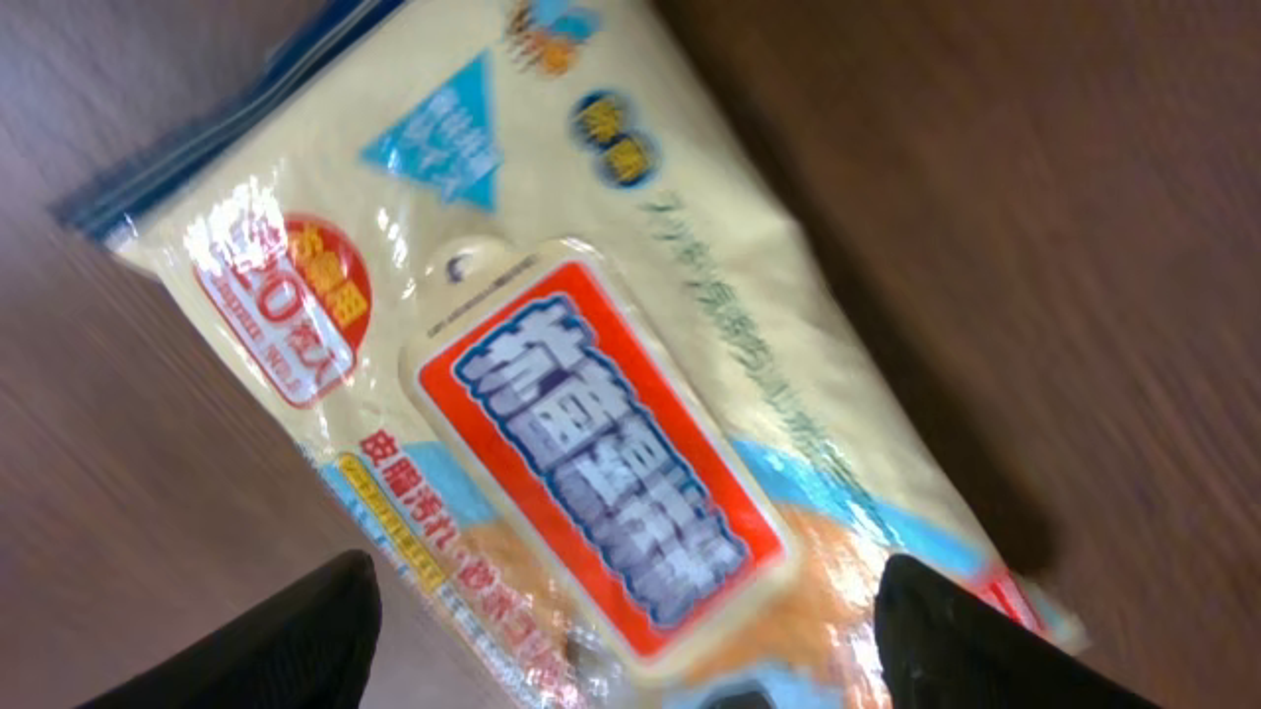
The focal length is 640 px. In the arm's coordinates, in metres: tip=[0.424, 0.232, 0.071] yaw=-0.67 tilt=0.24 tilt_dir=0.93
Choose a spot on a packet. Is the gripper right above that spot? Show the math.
Packet: at (594, 292)
Going straight down, the gripper lands at: (628, 431)
Gap right in the image ≈ -0.006 m
Gap up in the image ≈ 0.038 m
Image right, in the arm's axes = (cos(yaw), sin(yaw)) = (cos(-0.67), sin(-0.67)) = (0.784, -0.621)
Image up, in the arm's axes = (-sin(yaw), cos(yaw)) = (0.621, 0.784)
Move = gap right × image right + gap up × image up = -0.006 × (0.784, -0.621) + 0.038 × (0.621, 0.784) = (0.019, 0.034) m
Target = tip + move = (0.424, 0.232) + (0.019, 0.034) = (0.443, 0.266) m
Distance to move = √(0.019² + 0.034²) = 0.039 m
Lined up (within 0.02 m)? 0.039 ≥ 0.02, so no
